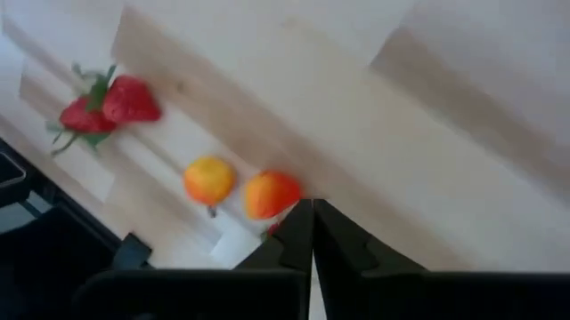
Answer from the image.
(1) In the direction the gripper is pointing, how far off is the yellow-orange round fruit near (x=209, y=180) in cm? Tell me briefly.
Solution: 7.0 cm in the pointing direction.
(2) Measure the gap from the fingertips to the redder orange fruit near (x=271, y=193). Use cm. Tell me briefly.
Solution: 6.2 cm, roughly.
(3) Sideways move to line up with the yellow-orange round fruit near (x=209, y=180), please. Use cm. Tell me briefly.
Solution: I'd say 5.8 cm left.
